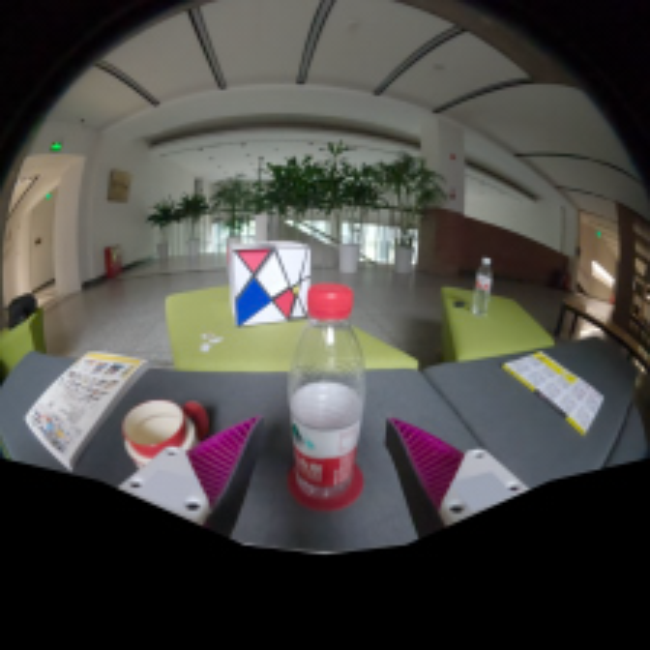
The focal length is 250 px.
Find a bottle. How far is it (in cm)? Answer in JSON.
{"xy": [329, 372], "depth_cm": 17.5}
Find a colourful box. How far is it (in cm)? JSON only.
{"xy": [268, 280], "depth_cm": 64.9}
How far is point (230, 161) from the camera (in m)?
6.423
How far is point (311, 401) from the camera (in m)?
0.179
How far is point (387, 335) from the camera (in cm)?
170.5
